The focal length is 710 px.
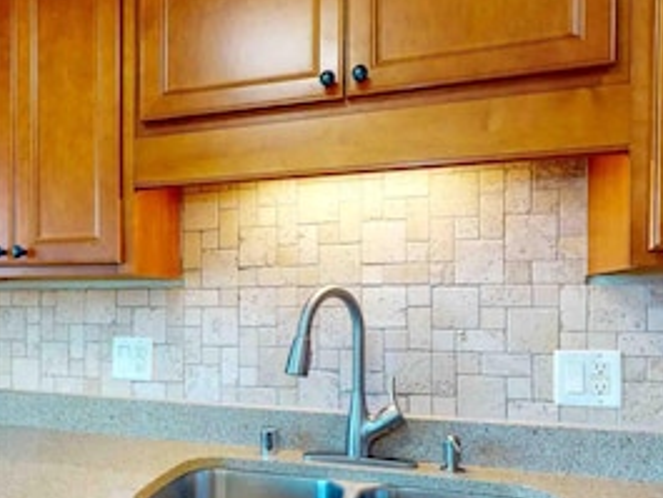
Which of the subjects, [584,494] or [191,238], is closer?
[584,494]

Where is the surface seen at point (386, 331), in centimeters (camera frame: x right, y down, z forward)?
(11, 19, 167)

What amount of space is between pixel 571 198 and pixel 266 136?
2.14 feet

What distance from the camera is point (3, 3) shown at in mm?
1609

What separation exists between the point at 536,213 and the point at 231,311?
2.34ft

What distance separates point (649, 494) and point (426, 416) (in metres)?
0.43

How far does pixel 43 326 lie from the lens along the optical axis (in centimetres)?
188

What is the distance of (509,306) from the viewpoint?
163cm

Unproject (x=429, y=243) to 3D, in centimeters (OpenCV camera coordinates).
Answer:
(20, -1, 167)

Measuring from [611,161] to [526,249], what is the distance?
279 mm

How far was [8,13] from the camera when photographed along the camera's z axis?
161 cm

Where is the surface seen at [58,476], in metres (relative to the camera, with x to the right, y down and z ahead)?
(-0.56, 0.47, 1.35)

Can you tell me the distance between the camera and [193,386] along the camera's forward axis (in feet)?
5.80

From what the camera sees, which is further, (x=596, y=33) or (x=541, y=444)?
(x=541, y=444)

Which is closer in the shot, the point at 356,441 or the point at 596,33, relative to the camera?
the point at 596,33

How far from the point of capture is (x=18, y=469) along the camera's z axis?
1.39 metres

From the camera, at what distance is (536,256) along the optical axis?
1627 millimetres

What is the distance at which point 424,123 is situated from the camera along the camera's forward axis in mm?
1389

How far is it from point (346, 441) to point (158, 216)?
672 mm

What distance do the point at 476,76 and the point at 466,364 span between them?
2.04 ft

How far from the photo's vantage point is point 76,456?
1.53 metres
